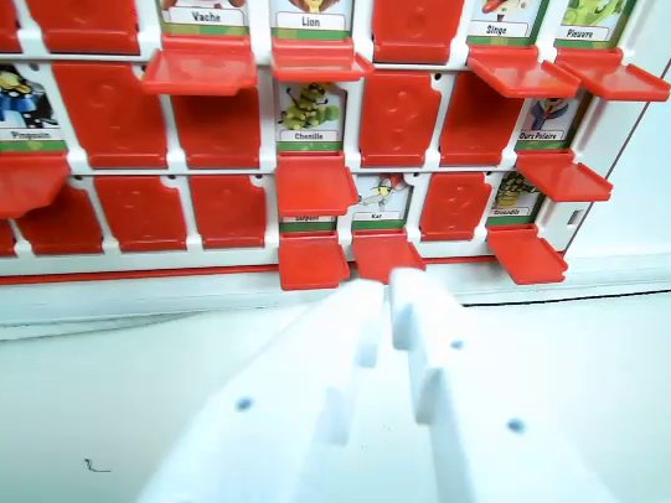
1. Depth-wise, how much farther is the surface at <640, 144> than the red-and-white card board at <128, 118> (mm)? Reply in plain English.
The surface at <640, 144> is 55 millimetres farther back.
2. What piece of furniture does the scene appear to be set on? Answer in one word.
Table
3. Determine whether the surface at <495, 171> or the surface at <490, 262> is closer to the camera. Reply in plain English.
The surface at <495, 171> is closer to the camera.
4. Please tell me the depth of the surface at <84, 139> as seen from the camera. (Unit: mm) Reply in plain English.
The camera is 144 millimetres from the surface at <84, 139>.
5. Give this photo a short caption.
Animal guessing game with red flaps
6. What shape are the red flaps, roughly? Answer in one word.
Rectangular
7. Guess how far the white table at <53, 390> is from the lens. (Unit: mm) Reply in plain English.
Estimated at 199 millimetres.
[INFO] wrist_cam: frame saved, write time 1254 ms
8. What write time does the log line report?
The log line reports a write time of 1254 ms.
